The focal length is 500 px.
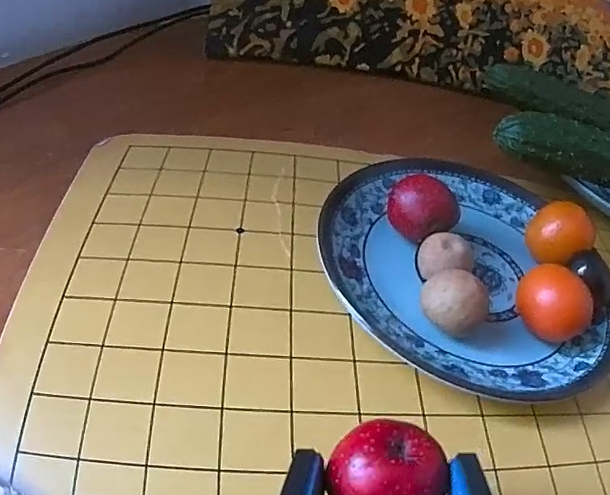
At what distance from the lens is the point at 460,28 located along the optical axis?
375 mm

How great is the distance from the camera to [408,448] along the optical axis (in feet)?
0.340

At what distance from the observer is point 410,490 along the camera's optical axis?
0.320ft

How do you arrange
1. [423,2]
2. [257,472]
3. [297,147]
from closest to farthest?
[257,472] < [297,147] < [423,2]

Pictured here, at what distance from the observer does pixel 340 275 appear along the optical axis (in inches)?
7.54

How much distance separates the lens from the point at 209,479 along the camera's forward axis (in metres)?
0.138

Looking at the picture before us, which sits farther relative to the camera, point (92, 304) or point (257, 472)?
point (92, 304)

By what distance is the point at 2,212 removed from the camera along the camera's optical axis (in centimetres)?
22.1

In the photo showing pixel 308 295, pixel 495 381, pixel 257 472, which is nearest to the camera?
pixel 257 472

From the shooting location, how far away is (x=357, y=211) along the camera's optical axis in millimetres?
230

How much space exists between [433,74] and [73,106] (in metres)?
0.280

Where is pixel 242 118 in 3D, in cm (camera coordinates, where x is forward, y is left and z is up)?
(30.9, 4.1, 8.3)

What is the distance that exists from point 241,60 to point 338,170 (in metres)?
0.173

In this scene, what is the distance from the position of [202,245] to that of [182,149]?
3.12 inches

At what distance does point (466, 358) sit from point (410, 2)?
31.0 cm

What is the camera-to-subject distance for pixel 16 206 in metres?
0.226

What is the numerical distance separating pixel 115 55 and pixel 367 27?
20.7 centimetres

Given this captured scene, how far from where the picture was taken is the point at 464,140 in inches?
13.01

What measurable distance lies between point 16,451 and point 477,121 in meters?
0.360

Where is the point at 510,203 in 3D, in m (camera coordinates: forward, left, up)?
(0.255, -0.111, 0.027)

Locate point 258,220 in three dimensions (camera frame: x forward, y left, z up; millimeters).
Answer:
(230, 22, 13)

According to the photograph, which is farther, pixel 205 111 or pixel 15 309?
pixel 205 111

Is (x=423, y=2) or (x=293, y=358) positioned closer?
(x=293, y=358)
